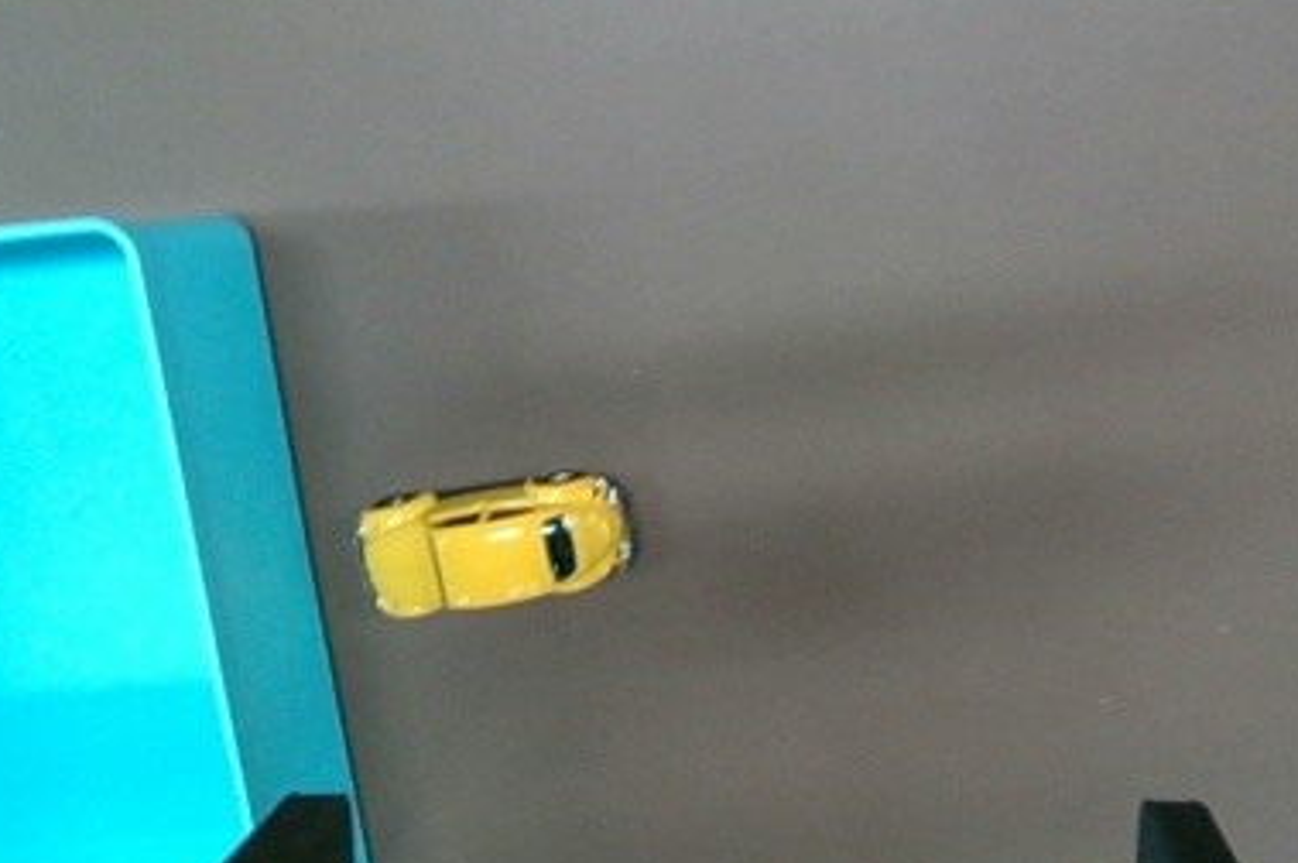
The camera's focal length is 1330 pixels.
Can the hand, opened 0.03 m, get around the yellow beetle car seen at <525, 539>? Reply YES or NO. NO
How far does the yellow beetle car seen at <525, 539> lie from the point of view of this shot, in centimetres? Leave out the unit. 51.8
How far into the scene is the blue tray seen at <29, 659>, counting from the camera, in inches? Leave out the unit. 22.3
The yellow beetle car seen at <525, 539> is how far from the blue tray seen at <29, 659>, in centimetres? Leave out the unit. 23.8
